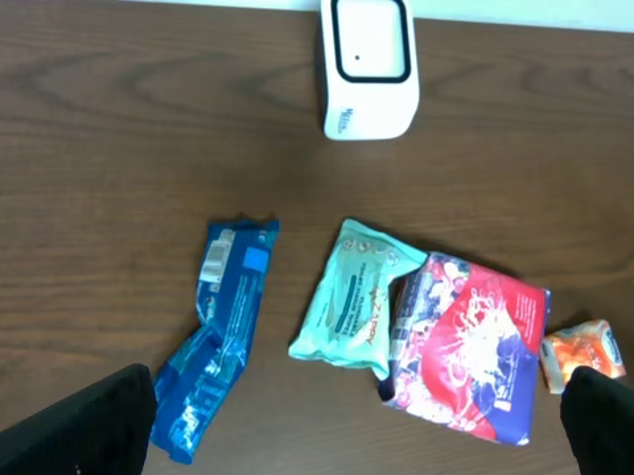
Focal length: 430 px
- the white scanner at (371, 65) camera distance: 381 mm.
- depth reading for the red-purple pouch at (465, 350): 319 mm.
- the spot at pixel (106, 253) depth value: 359 mm.
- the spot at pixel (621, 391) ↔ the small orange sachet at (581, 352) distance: 348 mm.
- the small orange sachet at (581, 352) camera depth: 361 mm.
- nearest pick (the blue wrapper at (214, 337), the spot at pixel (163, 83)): The blue wrapper at (214, 337).
